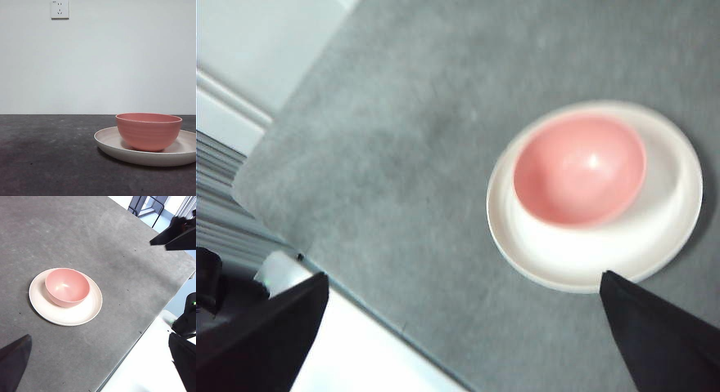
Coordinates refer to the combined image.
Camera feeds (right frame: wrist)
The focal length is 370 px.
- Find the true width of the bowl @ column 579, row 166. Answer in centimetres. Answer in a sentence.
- The width across the bowl @ column 579, row 166 works out to 11.9 cm.
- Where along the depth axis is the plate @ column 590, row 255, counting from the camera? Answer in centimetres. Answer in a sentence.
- The plate @ column 590, row 255 lies at roughly 35.3 cm from the camera.
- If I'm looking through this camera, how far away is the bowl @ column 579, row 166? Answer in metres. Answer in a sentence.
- The estimated depth of the bowl @ column 579, row 166 from the camera is 0.401 m.
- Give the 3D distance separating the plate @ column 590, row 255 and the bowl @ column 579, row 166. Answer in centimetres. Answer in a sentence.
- The real-world distance between the plate @ column 590, row 255 and the bowl @ column 579, row 166 is approximately 10.0 cm.
